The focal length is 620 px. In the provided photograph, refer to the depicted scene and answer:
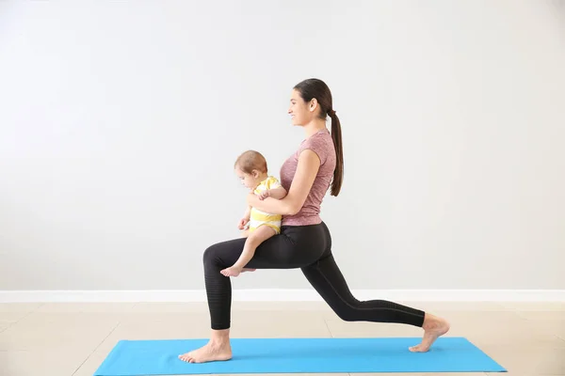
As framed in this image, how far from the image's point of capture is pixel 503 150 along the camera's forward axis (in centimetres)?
426

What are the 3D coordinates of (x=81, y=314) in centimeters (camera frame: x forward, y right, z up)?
(382, -123, -78)

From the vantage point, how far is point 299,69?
4.17 m

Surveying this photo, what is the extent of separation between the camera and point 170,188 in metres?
4.18

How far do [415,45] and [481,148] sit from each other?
836 mm

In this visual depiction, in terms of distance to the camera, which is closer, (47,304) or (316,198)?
(316,198)

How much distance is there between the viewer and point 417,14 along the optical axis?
4191 millimetres

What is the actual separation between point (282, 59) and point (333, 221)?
1143 mm

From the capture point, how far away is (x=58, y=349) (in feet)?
10.1

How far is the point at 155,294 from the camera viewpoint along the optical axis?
4.19m

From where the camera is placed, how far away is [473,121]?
4242 mm

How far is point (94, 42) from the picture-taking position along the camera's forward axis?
412 centimetres

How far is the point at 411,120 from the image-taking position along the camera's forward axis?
4219mm

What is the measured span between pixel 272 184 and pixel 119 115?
1.82 meters

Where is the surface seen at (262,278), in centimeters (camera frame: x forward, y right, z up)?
(422, -14, -62)

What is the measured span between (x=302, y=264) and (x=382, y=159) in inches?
65.0

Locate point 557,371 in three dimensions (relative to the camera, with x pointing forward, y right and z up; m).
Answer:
(2.78, 1.23, -0.82)

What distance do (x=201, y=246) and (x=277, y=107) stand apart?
3.50ft

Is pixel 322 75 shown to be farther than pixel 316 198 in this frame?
Yes

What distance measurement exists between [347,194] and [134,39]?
1757 mm

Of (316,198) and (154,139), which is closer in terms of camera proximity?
(316,198)
